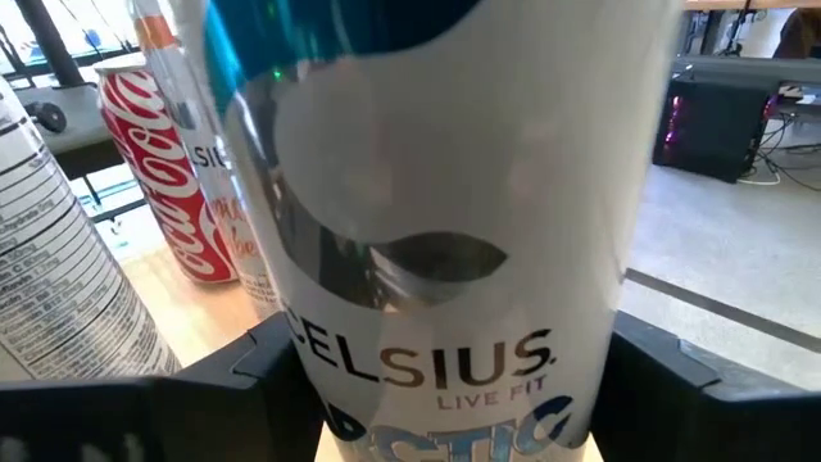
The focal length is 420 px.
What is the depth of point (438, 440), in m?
0.06
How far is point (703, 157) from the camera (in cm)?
240.7
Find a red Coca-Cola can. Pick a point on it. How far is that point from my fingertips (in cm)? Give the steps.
Where the fingertips would meet: at (457, 302), depth ≈ 10.9 cm
Red Coca-Cola can: at (132, 102), depth ≈ 18.2 cm
Forward = object depth - fingertip depth = 18.2 - 10.9 = 7.3 cm
Right of the fingertips ≈ -13.6 cm
Down from the fingertips ≈ -7.6 cm
Total distance = sqrt(forward^2 + right^2 + down^2) = sqrt(7.3^2 + (-13.6)^2 + (-7.6)^2) = 17.2 cm
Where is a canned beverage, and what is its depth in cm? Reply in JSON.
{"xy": [438, 121], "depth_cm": 4.1}
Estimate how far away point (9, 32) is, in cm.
171.4
